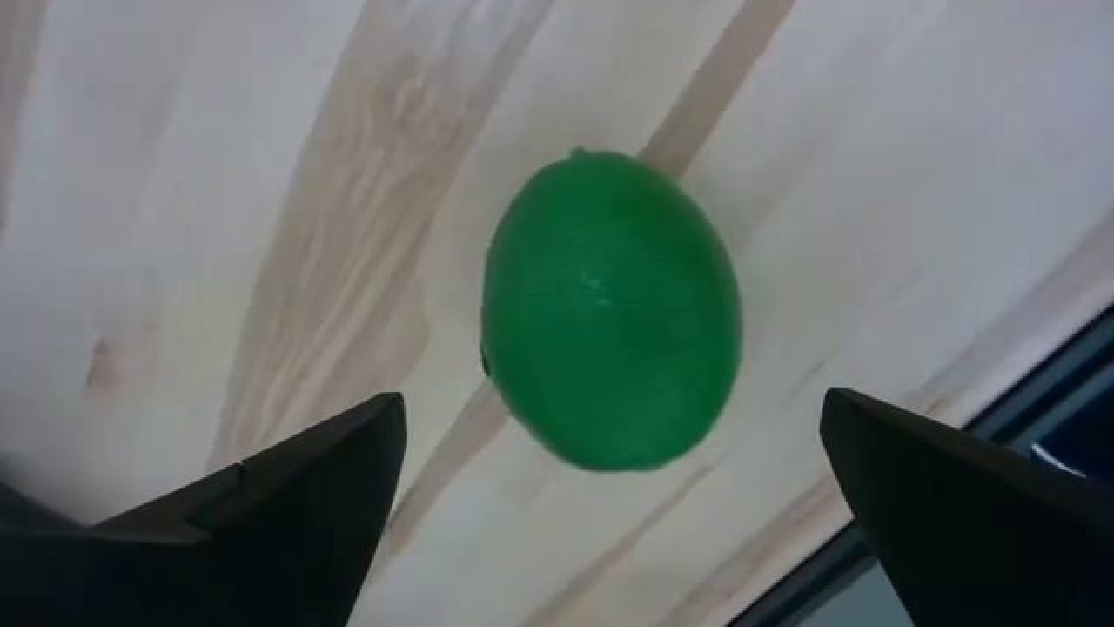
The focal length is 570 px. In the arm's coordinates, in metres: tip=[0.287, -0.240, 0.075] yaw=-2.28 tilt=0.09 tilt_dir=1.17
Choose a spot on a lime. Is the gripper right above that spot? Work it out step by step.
Lime: pixel (610, 310)
Where the gripper would land: (614, 363)
Offset right in the picture ≈ 0.000 m
Offset up in the picture ≈ 0.013 m
Picture right, in the arm's axes = (cos(yaw), sin(yaw)) = (cos(-2.28), sin(-2.28)) = (-0.651, -0.759)
Picture up, in the arm's axes = (-sin(yaw), cos(yaw)) = (0.759, -0.651)
Move = offset right · picture right + offset up · picture up = 0.000 · (-0.651, -0.759) + 0.013 · (0.759, -0.651) = (0.010, -0.008) m
New position = tip + move = (0.287, -0.240) + (0.010, -0.008) = (0.297, -0.248) m
Distance to move = √(0.010² + (-0.008)²) = 0.013 m
Lined up (within 0.02 m)? 0.013 < 0.02, so yes
